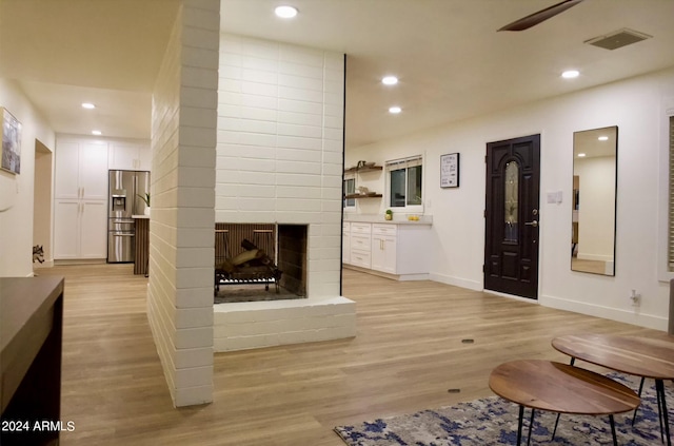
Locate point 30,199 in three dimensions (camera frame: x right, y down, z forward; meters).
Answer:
(-4.07, -0.31, 6.05)

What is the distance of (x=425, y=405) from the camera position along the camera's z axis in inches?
94.9

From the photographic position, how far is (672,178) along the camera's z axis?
421 centimetres

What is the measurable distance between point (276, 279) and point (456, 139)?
12.9ft

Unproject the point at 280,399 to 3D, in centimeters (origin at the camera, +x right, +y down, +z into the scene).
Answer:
(-30, 95, 246)

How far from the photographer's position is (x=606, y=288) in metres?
4.75

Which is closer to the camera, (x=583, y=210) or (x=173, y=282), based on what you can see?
(x=173, y=282)

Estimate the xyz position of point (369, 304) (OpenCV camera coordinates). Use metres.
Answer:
(0.36, 0.92, 5.18)

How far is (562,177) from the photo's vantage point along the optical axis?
17.0ft

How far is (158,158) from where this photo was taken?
129 inches

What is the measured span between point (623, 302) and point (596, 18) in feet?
9.22

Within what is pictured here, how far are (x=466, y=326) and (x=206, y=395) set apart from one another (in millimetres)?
2610

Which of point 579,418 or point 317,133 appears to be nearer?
point 579,418

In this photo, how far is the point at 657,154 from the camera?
4.32 m

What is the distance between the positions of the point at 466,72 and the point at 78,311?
4491 mm

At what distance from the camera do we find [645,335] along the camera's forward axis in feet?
13.1

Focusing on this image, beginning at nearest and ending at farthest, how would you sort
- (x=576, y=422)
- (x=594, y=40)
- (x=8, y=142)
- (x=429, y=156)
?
1. (x=576, y=422)
2. (x=594, y=40)
3. (x=8, y=142)
4. (x=429, y=156)

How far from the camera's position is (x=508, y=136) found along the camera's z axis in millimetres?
5898

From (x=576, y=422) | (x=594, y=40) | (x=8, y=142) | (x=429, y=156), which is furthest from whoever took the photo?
(x=429, y=156)

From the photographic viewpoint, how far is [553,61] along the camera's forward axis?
415cm

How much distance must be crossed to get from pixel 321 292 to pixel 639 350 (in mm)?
2318

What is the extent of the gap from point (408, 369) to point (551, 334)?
1.72 m

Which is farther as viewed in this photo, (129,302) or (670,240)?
(129,302)
